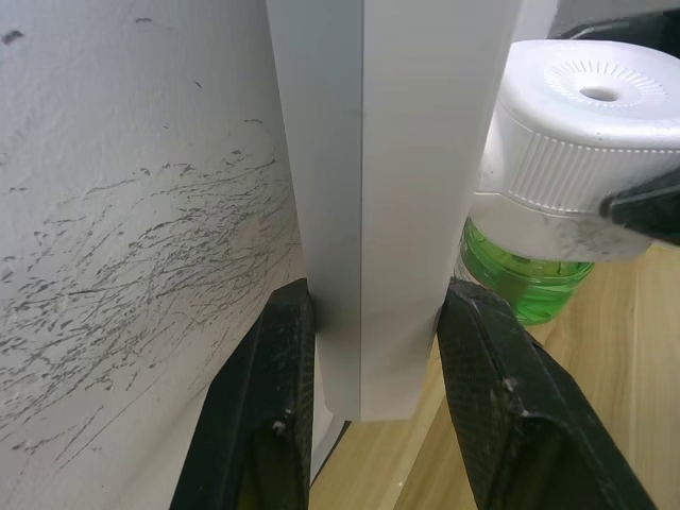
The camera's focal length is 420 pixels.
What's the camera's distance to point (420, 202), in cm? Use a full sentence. The estimated depth of point (420, 202) from the camera is 6.6 centimetres.
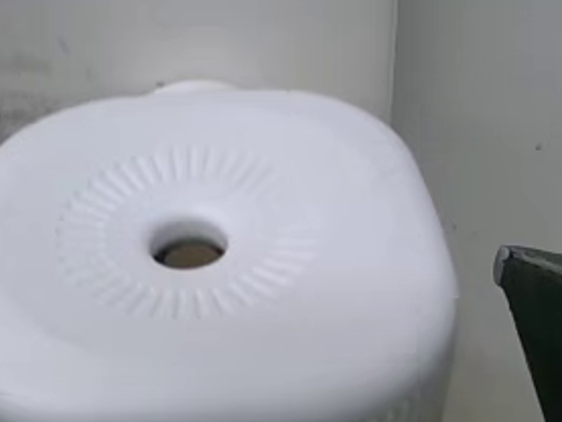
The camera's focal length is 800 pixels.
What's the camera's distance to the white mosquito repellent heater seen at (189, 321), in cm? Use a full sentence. The estimated depth of the white mosquito repellent heater seen at (189, 321) from the camera is 7.7 centimetres.
